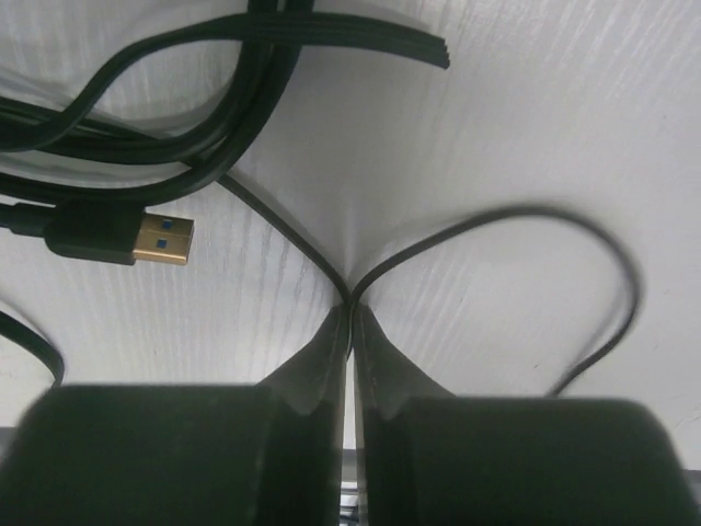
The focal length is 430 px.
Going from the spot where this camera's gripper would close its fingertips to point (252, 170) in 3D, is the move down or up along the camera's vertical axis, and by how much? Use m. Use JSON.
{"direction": "up", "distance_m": 0.043}

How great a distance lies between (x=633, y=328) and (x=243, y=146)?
155 mm

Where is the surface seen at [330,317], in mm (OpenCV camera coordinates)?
(-7, 15, 129)

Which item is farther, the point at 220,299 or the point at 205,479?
the point at 220,299

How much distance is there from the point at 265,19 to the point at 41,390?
0.592ft

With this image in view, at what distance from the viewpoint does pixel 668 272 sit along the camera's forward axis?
0.462 feet

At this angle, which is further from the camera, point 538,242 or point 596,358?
point 596,358

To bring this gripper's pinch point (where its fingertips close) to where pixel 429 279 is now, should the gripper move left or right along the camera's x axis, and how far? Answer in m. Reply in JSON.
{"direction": "right", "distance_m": 0.027}

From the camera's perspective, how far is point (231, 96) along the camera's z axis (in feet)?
0.306

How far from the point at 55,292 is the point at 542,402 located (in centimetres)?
15.4

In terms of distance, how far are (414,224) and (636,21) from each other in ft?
0.220

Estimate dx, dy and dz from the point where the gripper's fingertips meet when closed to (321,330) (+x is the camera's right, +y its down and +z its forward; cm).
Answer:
(-0.7, -0.1, -3.3)

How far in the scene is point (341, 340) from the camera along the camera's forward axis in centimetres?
11.3

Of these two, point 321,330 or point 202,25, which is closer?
point 202,25

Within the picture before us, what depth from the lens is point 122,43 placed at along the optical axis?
0.089m

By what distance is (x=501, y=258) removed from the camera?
5.29 inches

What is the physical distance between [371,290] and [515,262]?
0.154ft

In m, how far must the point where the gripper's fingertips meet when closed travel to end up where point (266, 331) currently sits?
0.031

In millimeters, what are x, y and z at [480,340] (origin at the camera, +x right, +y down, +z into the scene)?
(49, 27, 163)

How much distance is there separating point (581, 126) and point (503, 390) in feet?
0.405

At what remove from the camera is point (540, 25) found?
8.9cm

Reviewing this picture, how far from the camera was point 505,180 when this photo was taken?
11.5 centimetres

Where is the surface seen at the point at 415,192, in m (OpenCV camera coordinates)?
(0.017, -0.021, 0.117)

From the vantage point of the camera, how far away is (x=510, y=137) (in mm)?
107

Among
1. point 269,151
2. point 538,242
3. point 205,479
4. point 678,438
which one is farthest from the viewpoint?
point 678,438

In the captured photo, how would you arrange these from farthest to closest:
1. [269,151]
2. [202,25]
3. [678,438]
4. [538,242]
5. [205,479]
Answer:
[678,438]
[538,242]
[269,151]
[202,25]
[205,479]

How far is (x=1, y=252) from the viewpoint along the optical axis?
0.127m
